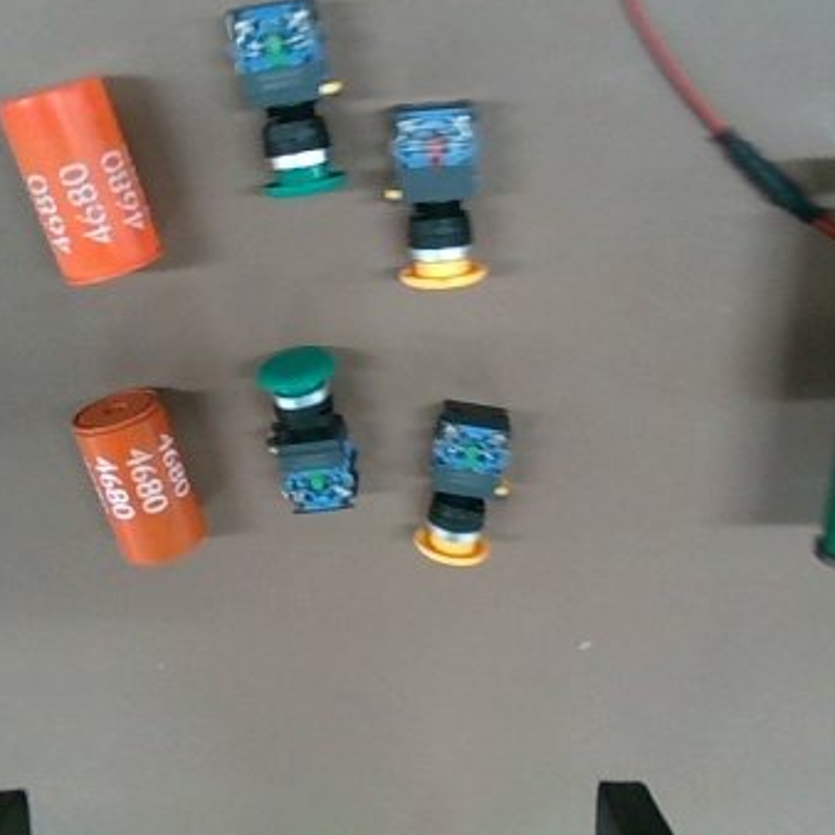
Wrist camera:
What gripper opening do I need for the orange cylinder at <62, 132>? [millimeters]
Probably around 45 mm.
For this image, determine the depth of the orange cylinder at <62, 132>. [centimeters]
The orange cylinder at <62, 132> sits about 39.5 cm away.
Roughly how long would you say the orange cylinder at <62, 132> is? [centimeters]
Roughly 7.9 cm at its longest.
